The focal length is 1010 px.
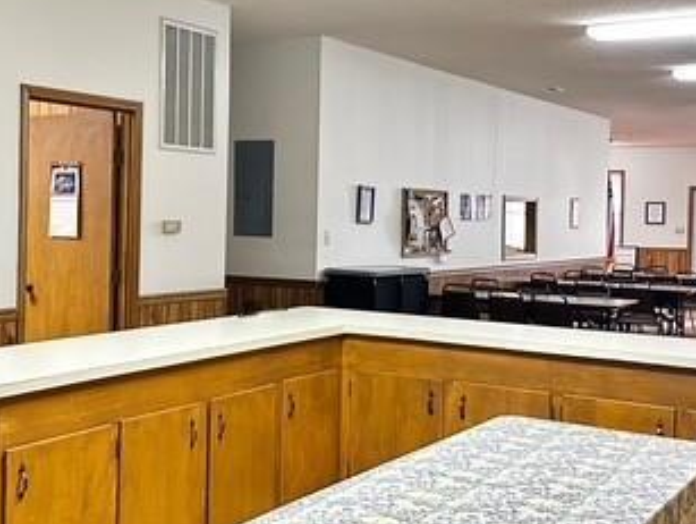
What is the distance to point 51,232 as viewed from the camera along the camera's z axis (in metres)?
5.96

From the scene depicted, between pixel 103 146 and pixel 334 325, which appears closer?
pixel 334 325

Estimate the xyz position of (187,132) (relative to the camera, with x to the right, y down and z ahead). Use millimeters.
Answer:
(-1036, -831, 6398)

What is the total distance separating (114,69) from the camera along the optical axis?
227 inches

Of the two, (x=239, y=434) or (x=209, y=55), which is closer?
(x=239, y=434)

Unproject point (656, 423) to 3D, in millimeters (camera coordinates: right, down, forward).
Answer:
(1159, 605, 3864)

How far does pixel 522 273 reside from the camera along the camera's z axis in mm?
11792

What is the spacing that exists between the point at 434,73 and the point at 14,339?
17.9ft

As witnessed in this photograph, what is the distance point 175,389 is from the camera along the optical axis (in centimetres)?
368

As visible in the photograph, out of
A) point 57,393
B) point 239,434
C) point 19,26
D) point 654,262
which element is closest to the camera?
point 57,393

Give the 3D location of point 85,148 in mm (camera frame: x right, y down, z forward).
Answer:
(-1601, -690, 6038)

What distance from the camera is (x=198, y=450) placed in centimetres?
379

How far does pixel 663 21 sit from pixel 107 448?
5128 millimetres

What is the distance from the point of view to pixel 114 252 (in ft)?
19.7

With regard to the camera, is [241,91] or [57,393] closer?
[57,393]

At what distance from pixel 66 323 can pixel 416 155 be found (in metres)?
4.27

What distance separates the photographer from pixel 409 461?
270 cm

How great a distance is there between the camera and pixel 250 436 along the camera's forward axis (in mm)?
4075

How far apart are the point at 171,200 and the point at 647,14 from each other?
3388 mm

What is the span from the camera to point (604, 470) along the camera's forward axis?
8.68 feet

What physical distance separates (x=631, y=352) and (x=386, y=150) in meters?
5.04

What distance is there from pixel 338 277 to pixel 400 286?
54cm

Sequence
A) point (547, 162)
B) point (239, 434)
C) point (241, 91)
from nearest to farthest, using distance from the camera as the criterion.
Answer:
1. point (239, 434)
2. point (241, 91)
3. point (547, 162)
